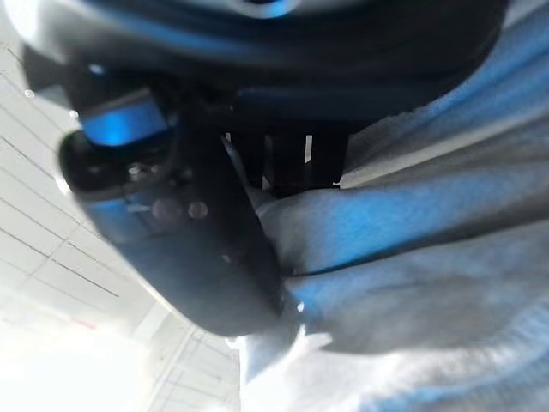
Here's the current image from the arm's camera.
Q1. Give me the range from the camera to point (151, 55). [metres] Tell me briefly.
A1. It's 0.046 metres away.

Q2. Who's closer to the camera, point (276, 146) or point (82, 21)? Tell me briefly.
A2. Point (82, 21), it seems.

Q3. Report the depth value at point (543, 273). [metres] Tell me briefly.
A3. Close to 0.064 metres.

